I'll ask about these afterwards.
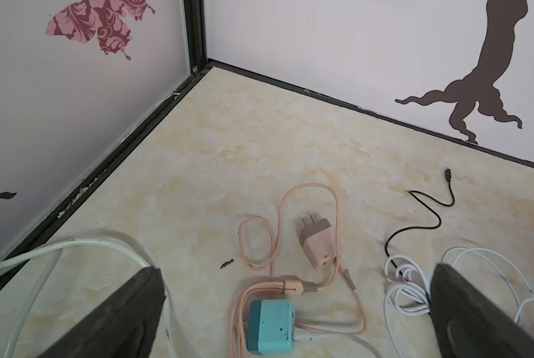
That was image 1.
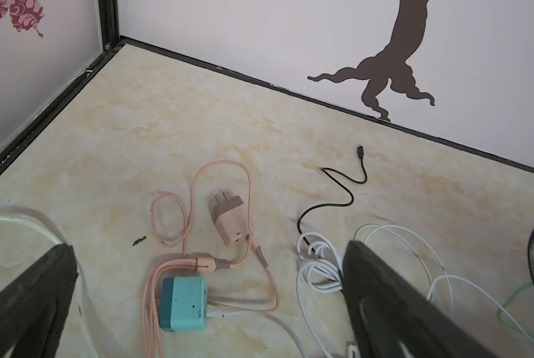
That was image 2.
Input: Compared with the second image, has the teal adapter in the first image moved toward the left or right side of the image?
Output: right
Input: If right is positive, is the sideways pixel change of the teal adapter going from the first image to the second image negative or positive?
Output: negative
